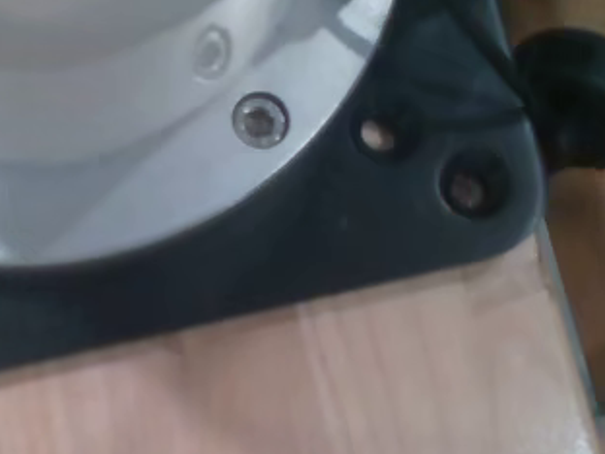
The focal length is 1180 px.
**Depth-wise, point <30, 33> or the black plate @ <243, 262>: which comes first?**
Point <30, 33> sits closer.

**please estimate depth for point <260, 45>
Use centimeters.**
Roughly 12.4 centimeters.

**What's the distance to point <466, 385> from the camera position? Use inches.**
I'd say 7.8 inches.

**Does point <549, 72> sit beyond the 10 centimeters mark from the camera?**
yep

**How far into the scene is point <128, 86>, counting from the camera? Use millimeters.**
Somewhere near 115 millimeters.

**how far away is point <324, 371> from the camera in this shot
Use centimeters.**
Point <324, 371> sits about 19.5 centimeters away.

